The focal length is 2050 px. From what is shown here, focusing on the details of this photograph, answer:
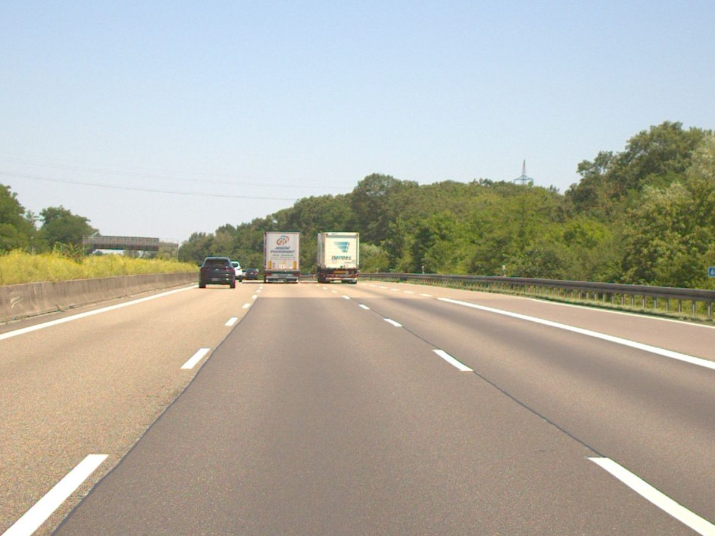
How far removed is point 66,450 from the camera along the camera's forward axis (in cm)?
1569

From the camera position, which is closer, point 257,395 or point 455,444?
point 455,444

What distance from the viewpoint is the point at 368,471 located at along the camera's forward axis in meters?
14.4

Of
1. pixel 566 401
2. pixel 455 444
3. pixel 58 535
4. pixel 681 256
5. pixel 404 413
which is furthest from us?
pixel 681 256

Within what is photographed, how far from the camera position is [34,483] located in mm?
13533

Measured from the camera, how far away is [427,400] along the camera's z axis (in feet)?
69.8

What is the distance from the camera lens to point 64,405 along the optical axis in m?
20.5

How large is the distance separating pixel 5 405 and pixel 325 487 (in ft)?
25.0

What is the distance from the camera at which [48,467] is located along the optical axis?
1443 centimetres

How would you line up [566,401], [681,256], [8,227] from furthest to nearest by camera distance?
[681,256] → [8,227] → [566,401]

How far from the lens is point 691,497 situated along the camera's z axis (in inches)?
516

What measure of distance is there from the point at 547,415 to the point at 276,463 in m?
5.41

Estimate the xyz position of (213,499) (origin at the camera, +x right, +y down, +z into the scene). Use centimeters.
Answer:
(-89, 142, 1261)

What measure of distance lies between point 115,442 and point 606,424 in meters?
4.80

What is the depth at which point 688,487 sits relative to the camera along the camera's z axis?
13727 mm

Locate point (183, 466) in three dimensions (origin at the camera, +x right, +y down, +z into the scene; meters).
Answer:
(-1.26, 1.43, 14.85)

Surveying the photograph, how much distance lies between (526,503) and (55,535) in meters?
3.19

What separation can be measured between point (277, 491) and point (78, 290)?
47426mm

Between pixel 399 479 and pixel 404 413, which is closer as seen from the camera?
pixel 399 479

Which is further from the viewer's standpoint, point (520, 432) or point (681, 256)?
point (681, 256)

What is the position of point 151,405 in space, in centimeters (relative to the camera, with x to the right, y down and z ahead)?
(-207, 137, 2052)

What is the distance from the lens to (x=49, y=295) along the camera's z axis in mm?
52891

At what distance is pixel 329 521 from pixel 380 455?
160 inches
